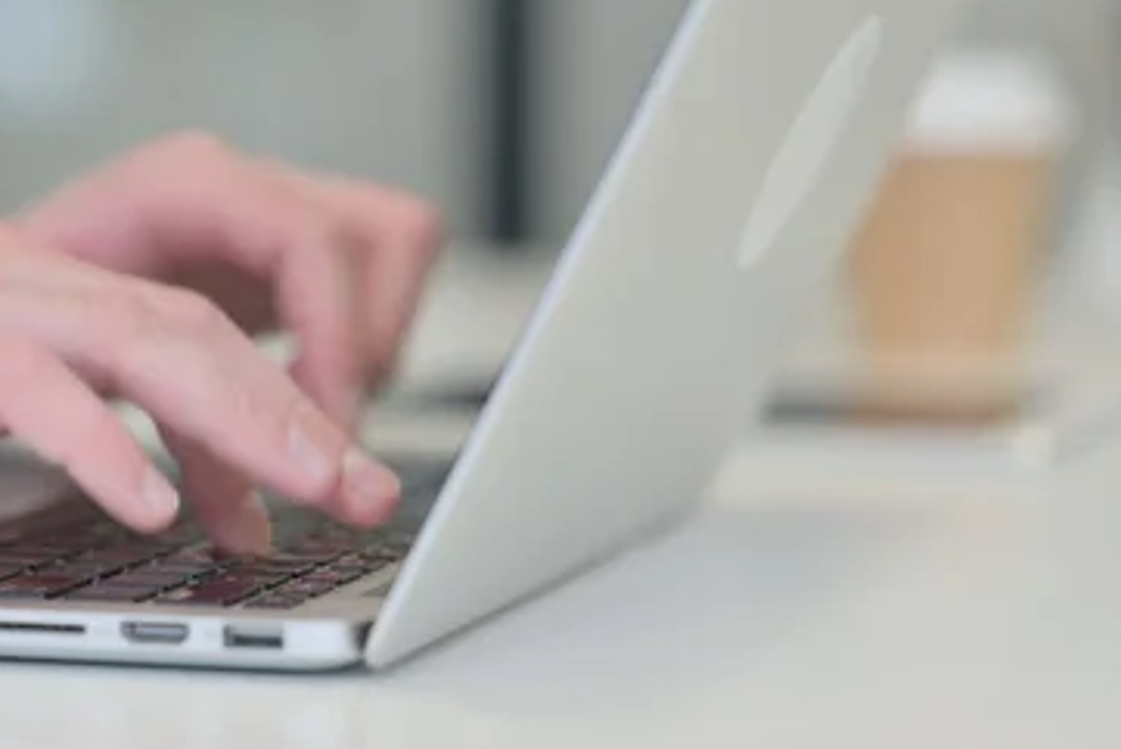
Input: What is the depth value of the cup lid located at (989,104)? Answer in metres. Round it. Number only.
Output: 2.0
